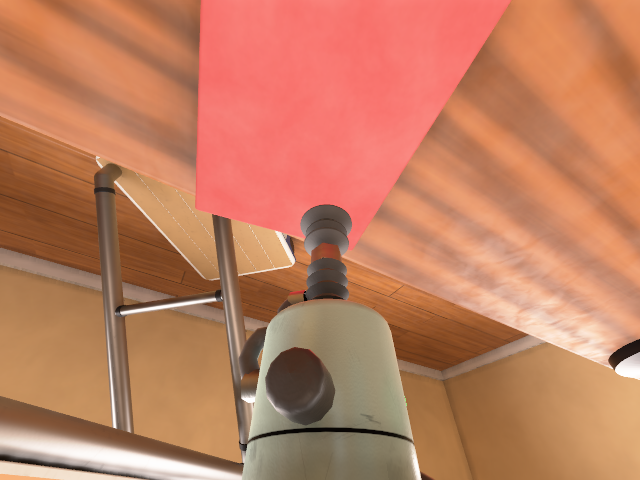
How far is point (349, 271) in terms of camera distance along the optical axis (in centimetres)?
151.7

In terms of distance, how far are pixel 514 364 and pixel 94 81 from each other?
2756 mm

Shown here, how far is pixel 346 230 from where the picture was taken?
11.8 centimetres

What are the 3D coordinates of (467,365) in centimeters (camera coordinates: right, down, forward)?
(134.0, 114.1, 234.6)

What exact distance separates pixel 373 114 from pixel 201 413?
1.767m

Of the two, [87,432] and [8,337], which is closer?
[87,432]

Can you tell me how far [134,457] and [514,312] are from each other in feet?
2.048

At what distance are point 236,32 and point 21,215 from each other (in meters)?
1.792

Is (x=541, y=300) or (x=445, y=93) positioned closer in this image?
(x=445, y=93)

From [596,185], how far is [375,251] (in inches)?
8.86

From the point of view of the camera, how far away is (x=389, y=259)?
333mm

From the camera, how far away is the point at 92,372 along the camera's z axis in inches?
51.54

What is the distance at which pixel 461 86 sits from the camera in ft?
0.648

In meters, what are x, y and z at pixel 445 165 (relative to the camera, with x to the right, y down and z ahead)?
(0.118, -0.070, 0.242)

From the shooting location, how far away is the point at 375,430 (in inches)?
2.01

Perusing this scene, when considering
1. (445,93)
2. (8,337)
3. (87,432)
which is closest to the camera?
(445,93)

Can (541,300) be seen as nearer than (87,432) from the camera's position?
No

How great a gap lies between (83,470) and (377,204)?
0.496 m

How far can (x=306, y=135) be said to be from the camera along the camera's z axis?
190 mm

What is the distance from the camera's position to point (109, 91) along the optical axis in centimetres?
20.3

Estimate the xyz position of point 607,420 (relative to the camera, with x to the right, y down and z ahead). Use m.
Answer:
(1.706, 1.071, 1.532)

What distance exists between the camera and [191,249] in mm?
1203

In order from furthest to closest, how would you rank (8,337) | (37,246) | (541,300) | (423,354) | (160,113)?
(423,354) > (37,246) > (8,337) > (541,300) > (160,113)
